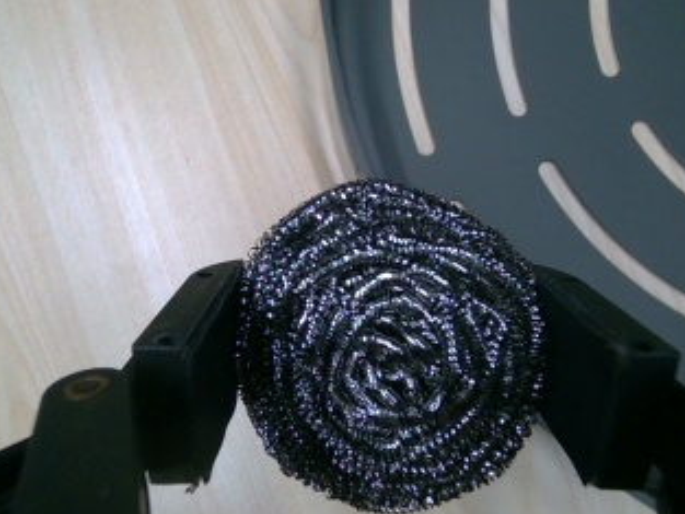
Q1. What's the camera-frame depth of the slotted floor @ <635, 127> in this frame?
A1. 19.1 centimetres

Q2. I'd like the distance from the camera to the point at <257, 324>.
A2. 7.3 centimetres

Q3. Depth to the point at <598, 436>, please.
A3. 6.7 centimetres

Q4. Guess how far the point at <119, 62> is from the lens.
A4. 19.9 centimetres

